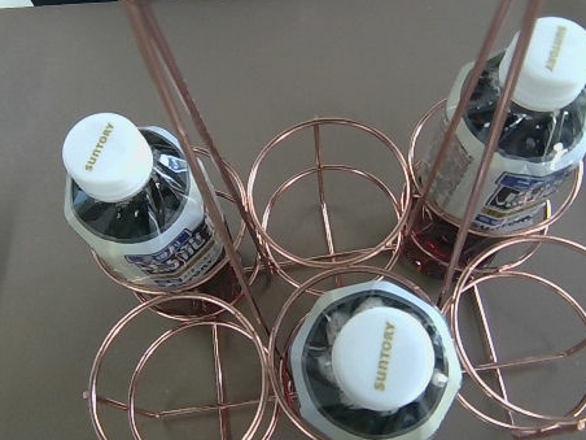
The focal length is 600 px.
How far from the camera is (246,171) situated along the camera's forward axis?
45.9 cm

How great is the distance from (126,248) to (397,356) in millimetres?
124

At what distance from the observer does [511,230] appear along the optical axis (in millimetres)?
334

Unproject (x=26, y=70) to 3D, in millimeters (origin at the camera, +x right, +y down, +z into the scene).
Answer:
(-232, -130, 517)

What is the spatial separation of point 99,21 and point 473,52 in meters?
0.324

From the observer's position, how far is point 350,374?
0.192m

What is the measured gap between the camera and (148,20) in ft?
0.474

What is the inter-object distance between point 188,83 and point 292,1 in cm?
11.7

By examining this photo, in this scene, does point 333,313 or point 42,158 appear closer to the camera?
point 333,313

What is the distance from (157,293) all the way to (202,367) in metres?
0.111

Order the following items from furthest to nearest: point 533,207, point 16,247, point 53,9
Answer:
point 53,9, point 16,247, point 533,207

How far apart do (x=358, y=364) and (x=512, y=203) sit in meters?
0.140

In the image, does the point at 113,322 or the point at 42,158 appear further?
the point at 42,158

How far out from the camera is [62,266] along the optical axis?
0.442m

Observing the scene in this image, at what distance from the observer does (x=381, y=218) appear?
0.438 m

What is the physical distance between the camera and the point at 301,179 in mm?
454

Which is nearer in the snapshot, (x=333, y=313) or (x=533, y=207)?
(x=333, y=313)

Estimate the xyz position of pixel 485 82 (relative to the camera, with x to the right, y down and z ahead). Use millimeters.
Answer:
(82, -59, 260)

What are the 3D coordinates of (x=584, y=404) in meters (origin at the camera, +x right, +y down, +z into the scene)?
(0.176, 0.111, 0.371)

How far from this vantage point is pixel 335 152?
0.461m

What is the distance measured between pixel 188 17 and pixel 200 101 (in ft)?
0.296

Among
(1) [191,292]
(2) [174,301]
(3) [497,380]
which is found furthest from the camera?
(3) [497,380]

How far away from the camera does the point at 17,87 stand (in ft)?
1.678
